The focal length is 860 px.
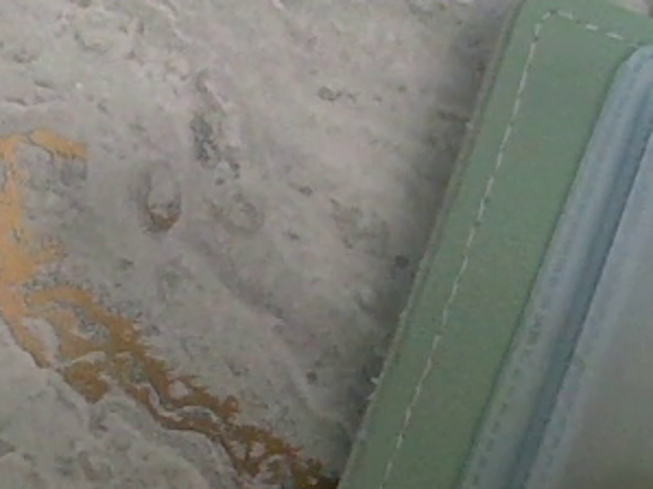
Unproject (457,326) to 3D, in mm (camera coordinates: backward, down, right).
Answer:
(-101, 9, 15)

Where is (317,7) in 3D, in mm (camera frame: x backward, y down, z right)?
(-100, -28, -1)

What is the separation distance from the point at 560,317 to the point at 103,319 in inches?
2.03

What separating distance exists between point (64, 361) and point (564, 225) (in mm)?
59

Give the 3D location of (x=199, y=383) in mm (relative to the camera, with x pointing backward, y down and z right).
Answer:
(-99, 16, -15)

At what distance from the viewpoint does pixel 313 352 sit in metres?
0.101

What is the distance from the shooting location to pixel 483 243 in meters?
0.100

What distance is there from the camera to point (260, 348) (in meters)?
0.100

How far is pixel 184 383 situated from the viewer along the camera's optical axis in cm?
9.9

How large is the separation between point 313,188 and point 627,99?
0.036 metres

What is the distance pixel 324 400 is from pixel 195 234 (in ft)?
0.081

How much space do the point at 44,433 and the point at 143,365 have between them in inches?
0.54

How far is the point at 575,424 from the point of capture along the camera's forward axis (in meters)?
0.102

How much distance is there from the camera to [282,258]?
0.100 metres

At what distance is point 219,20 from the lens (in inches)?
3.85

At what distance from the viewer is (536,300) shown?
10.0cm

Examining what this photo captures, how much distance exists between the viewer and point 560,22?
10.1cm
